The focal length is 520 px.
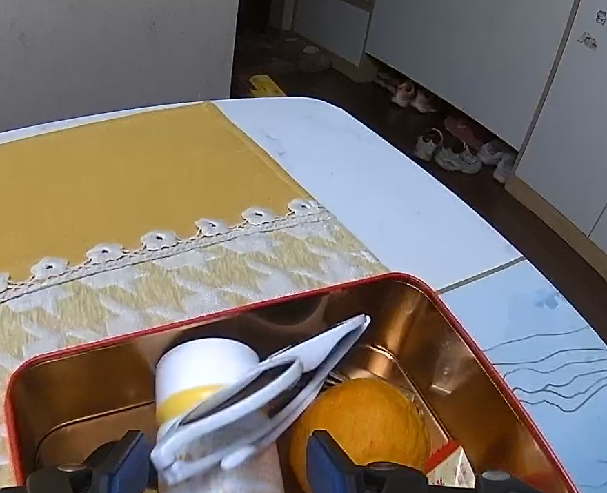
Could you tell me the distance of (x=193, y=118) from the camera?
43.8cm

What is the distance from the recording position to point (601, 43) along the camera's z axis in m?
1.502

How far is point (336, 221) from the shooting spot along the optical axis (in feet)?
1.176

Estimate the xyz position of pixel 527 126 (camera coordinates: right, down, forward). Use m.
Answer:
(0.892, -0.492, 1.880)

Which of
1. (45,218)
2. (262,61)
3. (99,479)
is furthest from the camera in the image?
(262,61)

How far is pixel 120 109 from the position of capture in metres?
1.140

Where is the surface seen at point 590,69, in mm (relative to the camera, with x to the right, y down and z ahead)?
(1043, -659, 1575)

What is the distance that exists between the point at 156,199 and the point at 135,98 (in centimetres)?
91.9

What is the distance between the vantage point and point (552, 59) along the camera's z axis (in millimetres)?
1692

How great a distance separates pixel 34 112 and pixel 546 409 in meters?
1.112

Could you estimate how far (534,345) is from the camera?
0.313m

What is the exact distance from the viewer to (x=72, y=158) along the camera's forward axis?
36.4cm

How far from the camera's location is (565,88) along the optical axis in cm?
168.3

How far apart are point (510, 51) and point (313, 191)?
5.973 feet

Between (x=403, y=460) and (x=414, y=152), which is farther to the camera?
(x=414, y=152)

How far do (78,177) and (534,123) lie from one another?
190.4cm

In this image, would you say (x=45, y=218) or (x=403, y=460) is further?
(x=45, y=218)

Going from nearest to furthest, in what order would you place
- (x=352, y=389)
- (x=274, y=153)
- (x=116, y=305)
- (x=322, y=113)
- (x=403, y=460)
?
(x=403, y=460) < (x=352, y=389) < (x=116, y=305) < (x=274, y=153) < (x=322, y=113)

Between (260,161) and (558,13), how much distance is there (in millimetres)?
1759

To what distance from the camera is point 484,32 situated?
1.904 m

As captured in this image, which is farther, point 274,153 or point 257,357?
point 274,153

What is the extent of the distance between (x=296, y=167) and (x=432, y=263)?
0.132m

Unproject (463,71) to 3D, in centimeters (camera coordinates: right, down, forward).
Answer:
(69.5, -75.9, 206.0)
